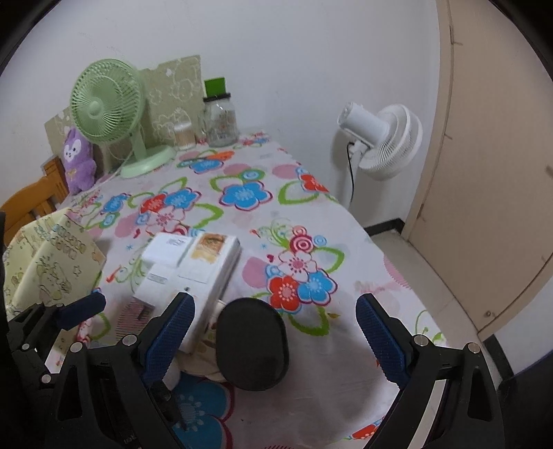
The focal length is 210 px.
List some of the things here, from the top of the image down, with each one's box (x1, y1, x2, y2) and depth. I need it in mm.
- glass jar: [200, 93, 238, 147]; 458 mm
- white fan: [338, 103, 423, 180]; 535 mm
- small cup: [174, 122, 196, 150]; 506 mm
- white box: [134, 232, 241, 354]; 179 mm
- white box: [141, 232, 194, 268]; 208 mm
- black oval object: [216, 298, 289, 391]; 130 mm

